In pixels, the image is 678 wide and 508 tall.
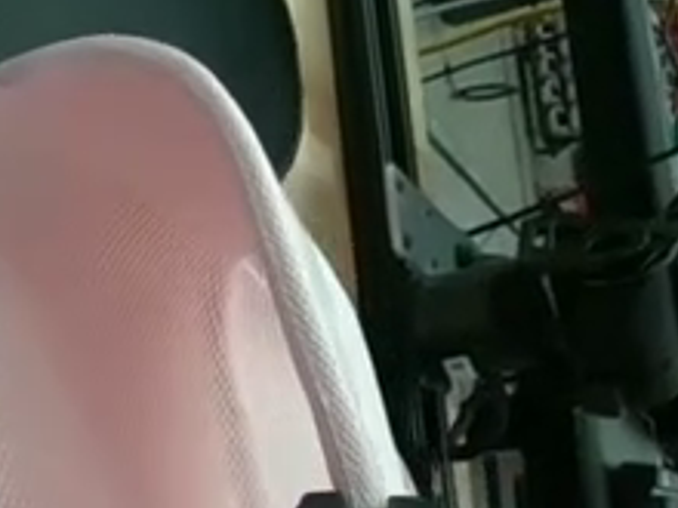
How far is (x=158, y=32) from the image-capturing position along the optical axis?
8.00 inches

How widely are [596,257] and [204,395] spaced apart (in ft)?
1.132

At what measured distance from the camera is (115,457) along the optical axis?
153 mm

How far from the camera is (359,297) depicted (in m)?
0.516

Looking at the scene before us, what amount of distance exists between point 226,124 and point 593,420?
2.210 feet

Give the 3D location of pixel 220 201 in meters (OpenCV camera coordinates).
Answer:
(-0.017, -0.007, 0.143)

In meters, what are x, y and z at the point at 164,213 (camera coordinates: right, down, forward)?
(-0.026, -0.006, 0.147)

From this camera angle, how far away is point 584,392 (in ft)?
1.606

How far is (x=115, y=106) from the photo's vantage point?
14.5 centimetres

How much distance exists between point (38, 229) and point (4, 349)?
19 mm

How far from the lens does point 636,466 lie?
2.499ft

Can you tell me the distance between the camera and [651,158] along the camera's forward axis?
2.726ft

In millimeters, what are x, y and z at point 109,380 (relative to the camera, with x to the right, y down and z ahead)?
(-36, 20, 152)

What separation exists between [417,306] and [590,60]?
1.532 feet

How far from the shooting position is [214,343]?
5.97 inches

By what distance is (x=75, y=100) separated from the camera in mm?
147
